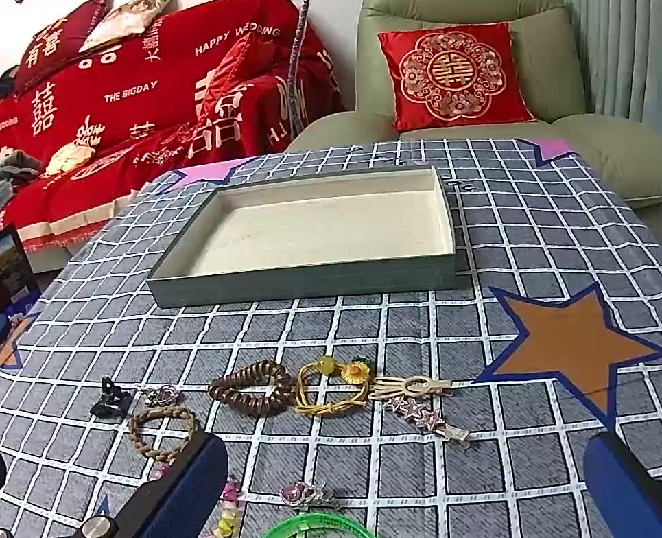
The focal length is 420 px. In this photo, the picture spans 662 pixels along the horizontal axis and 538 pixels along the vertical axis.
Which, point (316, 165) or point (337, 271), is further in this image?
point (316, 165)

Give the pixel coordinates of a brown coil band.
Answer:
(253, 388)

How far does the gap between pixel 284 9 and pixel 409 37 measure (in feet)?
2.26

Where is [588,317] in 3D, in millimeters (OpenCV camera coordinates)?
(204, 35, 291)

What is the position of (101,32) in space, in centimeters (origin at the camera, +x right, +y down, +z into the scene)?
(-111.9, -112.0, 154.1)

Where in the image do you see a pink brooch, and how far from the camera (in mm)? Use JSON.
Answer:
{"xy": [309, 494], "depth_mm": 214}

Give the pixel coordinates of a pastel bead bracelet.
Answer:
(223, 526)

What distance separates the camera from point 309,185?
53.2 centimetres

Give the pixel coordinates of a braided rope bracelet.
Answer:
[162,432]

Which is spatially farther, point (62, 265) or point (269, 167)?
point (62, 265)

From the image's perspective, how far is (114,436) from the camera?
0.900 ft

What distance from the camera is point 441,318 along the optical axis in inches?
12.60

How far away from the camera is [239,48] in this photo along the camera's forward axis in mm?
1176

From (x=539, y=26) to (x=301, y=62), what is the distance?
0.88m

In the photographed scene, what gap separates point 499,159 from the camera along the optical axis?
1.923 ft

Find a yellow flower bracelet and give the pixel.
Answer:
(333,388)

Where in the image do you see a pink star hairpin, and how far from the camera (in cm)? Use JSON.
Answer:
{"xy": [426, 418], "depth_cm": 23.9}

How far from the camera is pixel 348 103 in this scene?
1770 millimetres

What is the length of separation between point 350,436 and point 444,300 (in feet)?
0.48

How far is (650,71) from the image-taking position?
84.4 centimetres

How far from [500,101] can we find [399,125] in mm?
299

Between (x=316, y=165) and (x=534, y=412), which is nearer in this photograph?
(x=534, y=412)

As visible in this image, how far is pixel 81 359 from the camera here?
14.11 inches
